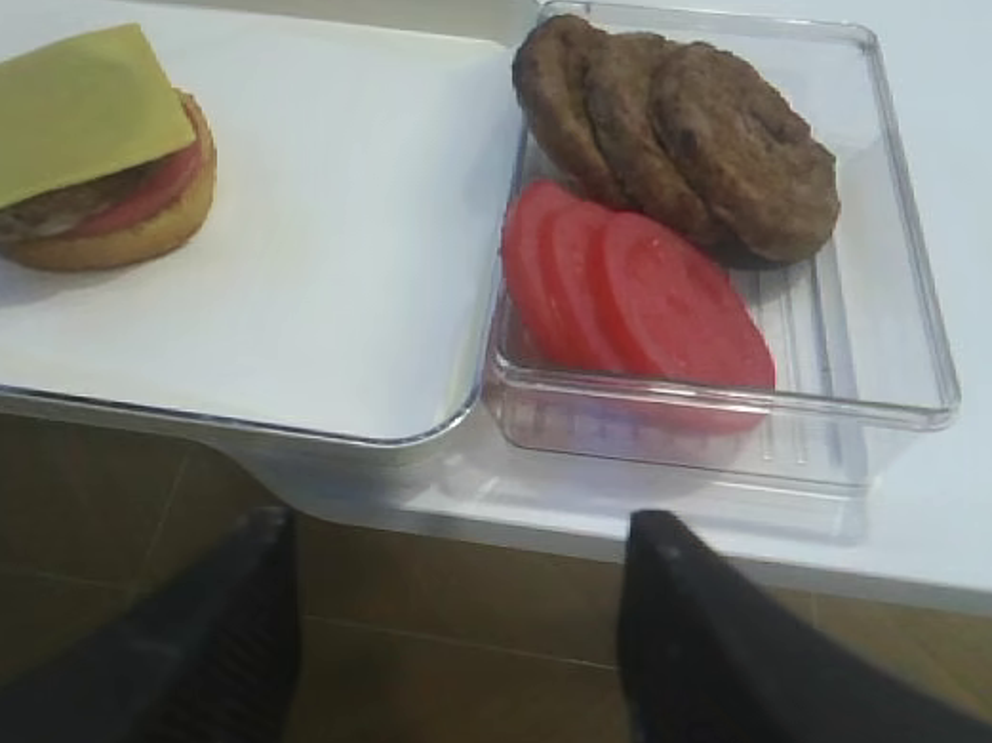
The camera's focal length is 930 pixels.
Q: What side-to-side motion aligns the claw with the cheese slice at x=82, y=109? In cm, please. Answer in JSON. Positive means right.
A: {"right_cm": -13.3}
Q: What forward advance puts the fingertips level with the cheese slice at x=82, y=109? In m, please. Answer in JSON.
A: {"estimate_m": 0.240}
